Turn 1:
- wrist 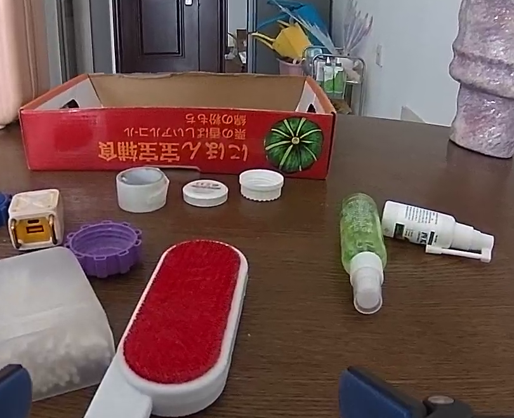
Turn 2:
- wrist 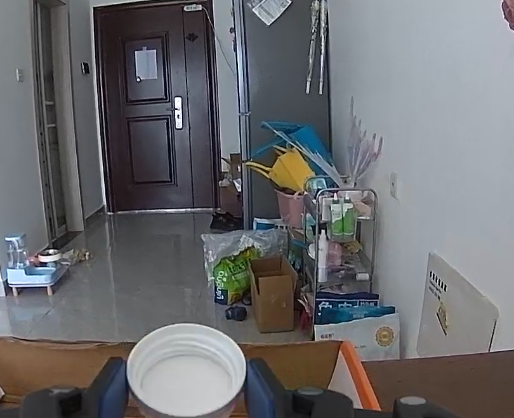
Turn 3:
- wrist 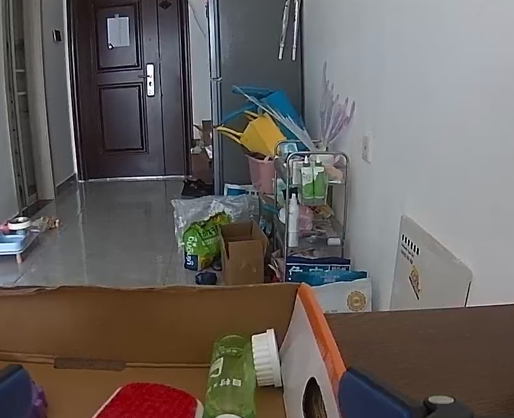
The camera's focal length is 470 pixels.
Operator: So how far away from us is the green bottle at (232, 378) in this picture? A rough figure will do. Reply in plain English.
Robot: The depth of the green bottle at (232, 378) is 0.28 m.
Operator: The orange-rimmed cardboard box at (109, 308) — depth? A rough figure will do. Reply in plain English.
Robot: In camera coordinates, the orange-rimmed cardboard box at (109, 308) has a depth of 0.33 m.
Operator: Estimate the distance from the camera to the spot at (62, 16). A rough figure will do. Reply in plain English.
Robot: From the lens, the spot at (62, 16) is about 4.00 m away.
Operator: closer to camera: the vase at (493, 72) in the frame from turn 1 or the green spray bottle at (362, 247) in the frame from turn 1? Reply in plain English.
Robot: Between the vase at (493, 72) in the frame from turn 1 and the green spray bottle at (362, 247) in the frame from turn 1, the one that comes first in depth is the green spray bottle.
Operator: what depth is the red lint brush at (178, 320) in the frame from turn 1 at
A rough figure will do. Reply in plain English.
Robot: The red lint brush at (178, 320) in the frame from turn 1 is at a depth of 0.23 m.
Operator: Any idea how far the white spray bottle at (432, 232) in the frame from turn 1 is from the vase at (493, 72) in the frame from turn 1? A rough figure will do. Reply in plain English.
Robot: The distance from the white spray bottle at (432, 232) in the frame from turn 1 to the vase at (493, 72) in the frame from turn 1 is 0.36 m.
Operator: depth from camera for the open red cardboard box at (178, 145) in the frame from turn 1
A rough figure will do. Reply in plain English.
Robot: The z-distance from the camera to the open red cardboard box at (178, 145) in the frame from turn 1 is 0.47 m.
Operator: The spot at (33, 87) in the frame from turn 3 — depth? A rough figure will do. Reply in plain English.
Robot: Looking through the camera, the spot at (33, 87) in the frame from turn 3 is about 3.53 m away.
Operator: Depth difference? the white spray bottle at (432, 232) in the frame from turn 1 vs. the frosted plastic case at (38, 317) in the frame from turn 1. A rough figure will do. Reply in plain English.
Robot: Taking the frosted plastic case at (38, 317) in the frame from turn 1 as the reference, the white spray bottle at (432, 232) in the frame from turn 1 is farther away by 0.16 m.
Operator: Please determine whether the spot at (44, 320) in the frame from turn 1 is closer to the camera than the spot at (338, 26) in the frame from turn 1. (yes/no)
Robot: yes
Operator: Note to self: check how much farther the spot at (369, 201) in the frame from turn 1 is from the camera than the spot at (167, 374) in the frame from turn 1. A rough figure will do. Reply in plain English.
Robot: Compared with the spot at (167, 374) in the frame from turn 1, the spot at (369, 201) in the frame from turn 1 is farther from the lens by 0.18 m.
